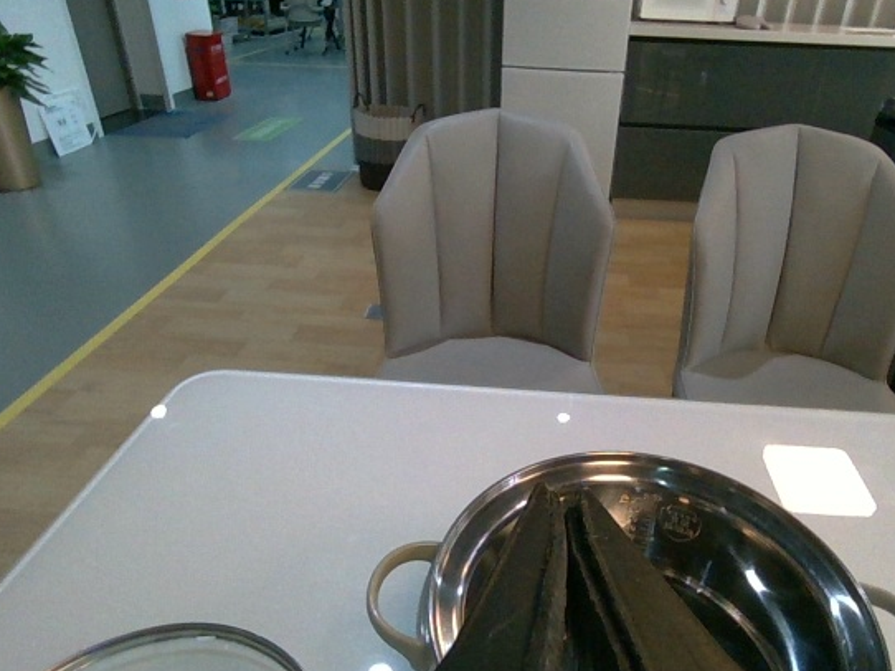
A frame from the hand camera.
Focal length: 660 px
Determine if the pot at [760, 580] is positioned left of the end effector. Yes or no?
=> no
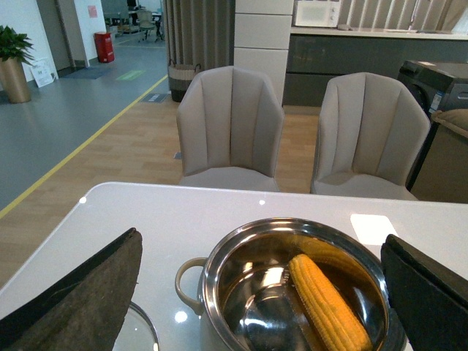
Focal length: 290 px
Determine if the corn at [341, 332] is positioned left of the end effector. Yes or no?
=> no
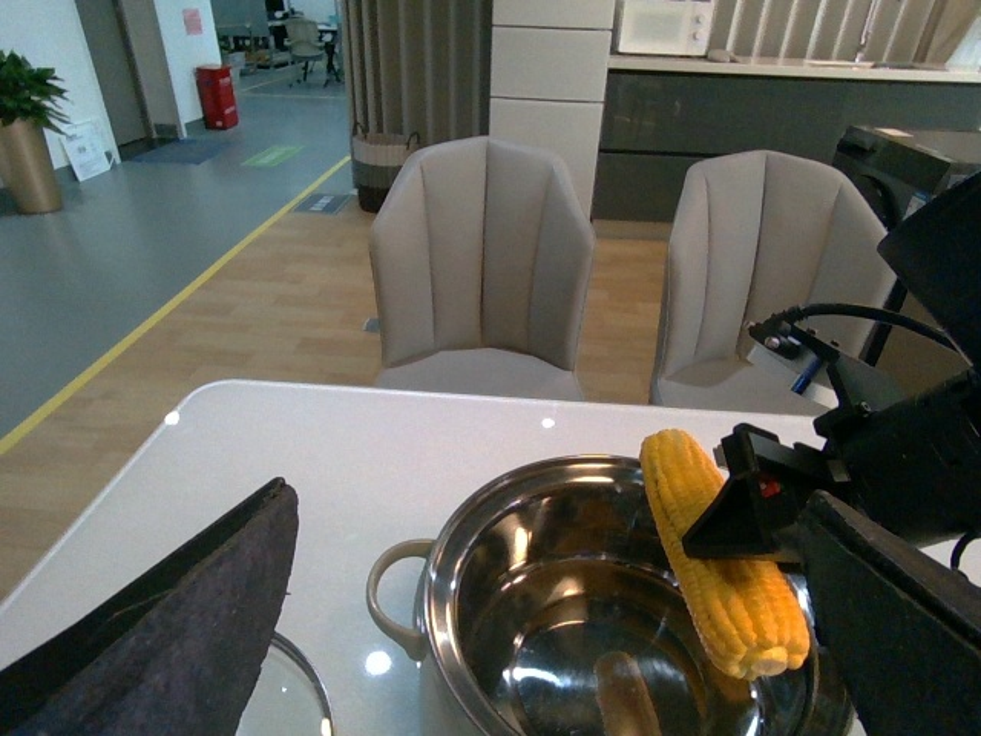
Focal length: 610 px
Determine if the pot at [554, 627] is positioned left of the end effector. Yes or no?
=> no
